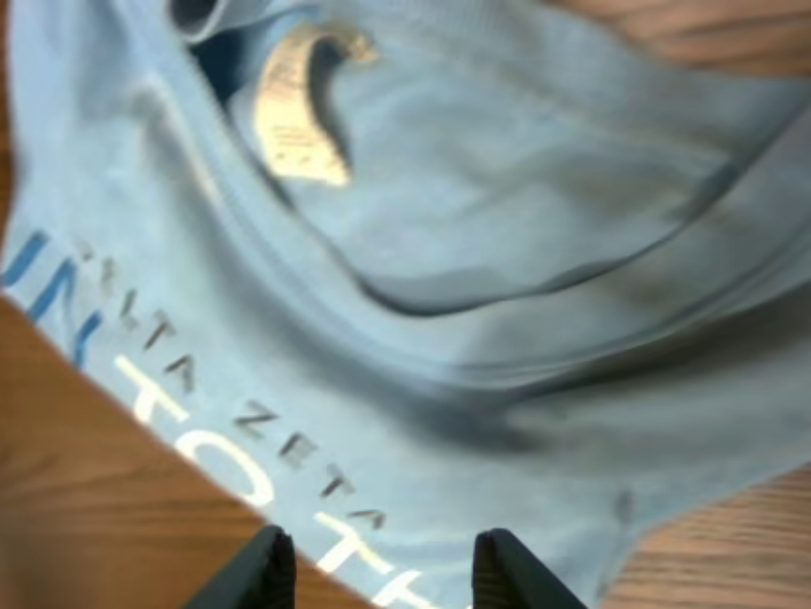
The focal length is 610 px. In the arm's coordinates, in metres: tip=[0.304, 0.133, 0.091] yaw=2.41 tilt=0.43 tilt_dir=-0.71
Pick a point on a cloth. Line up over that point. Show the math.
Cloth: pixel (489, 275)
Where the gripper would land: (522, 331)
Offset right in the image ≈ -0.011 m
Offset up in the image ≈ 0.014 m
Image right, in the arm's axes = (cos(yaw), sin(yaw)) = (cos(2.41), sin(2.41)) = (-0.744, 0.668)
Image up, in the arm's axes = (-sin(yaw), cos(yaw)) = (-0.668, -0.744)
Move = offset right · image right + offset up · image up = -0.011 · (-0.744, 0.668) + 0.014 · (-0.668, -0.744) = (-0.001, -0.018) m
Target = tip + move = (0.304, 0.133) + (-0.001, -0.018) = (0.303, 0.115) m
Distance to move = √((-0.001)² + (-0.018)²) = 0.018 m
Lined up before the move (within 0.02 m)? 0.018 < 0.02, so yes
